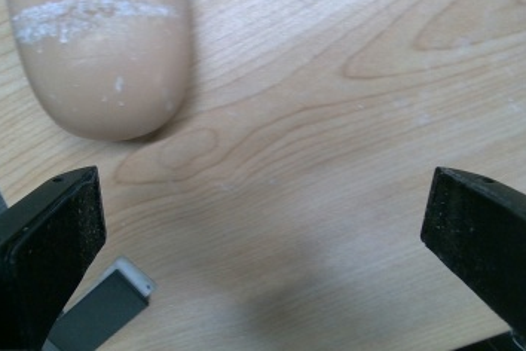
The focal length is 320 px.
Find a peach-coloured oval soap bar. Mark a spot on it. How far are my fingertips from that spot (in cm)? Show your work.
Where the fingertips would meet: pixel (257, 178), depth ≈ 11.2 cm
Peach-coloured oval soap bar: pixel (104, 43), depth ≈ 9.7 cm
Ahead = object depth - fingertip depth = 9.7 - 11.2 = -1.5 cm
Right of the fingertips ≈ -4.7 cm
Down from the fingertips ≈ -4.1 cm
Total distance = √(ahead² + right² + down²) = √((-1.5)² + (-4.7)² + (-4.1)²) = 6.4 cm
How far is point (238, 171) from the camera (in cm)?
13.0
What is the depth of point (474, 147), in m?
0.126
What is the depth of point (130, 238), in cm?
13.6
